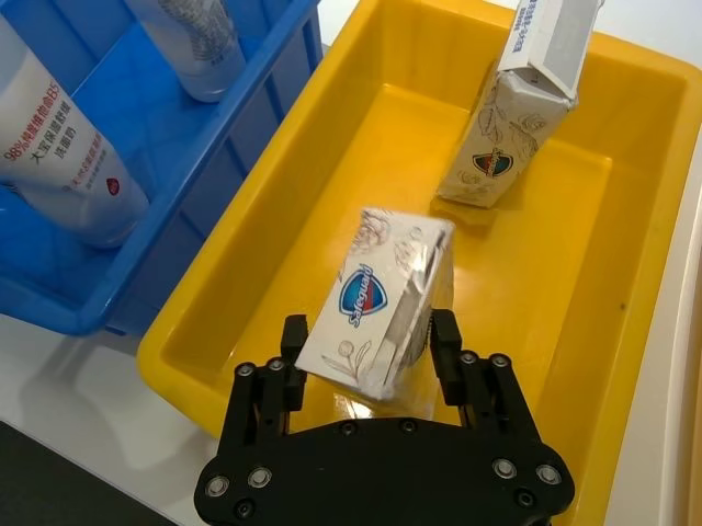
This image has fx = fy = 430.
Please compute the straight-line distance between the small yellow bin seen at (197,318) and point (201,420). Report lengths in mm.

45

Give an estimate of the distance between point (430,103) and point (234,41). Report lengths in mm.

134

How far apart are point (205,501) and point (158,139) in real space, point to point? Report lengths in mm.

260

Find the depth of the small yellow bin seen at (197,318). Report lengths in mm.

188

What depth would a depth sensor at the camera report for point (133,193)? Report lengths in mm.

246

